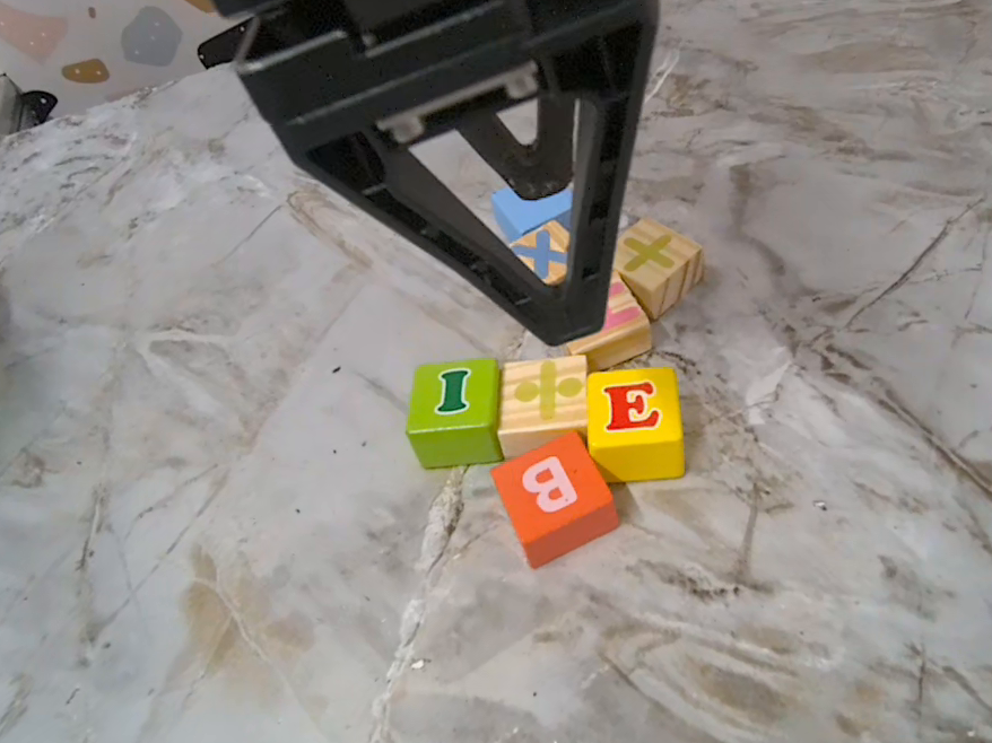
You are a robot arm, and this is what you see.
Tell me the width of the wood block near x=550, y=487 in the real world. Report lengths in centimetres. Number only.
3
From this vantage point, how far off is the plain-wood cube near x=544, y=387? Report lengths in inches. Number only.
10
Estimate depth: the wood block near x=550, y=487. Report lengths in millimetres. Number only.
228
